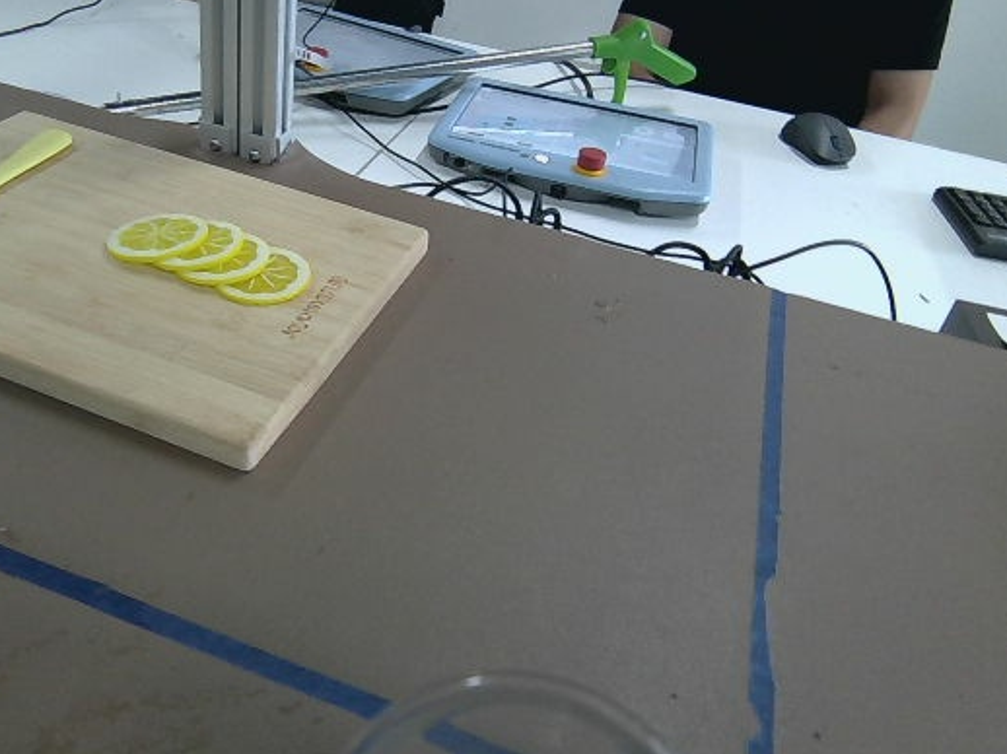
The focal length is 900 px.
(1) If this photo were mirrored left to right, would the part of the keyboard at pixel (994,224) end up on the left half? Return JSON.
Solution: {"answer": "yes"}
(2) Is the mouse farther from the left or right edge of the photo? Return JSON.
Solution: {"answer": "left"}
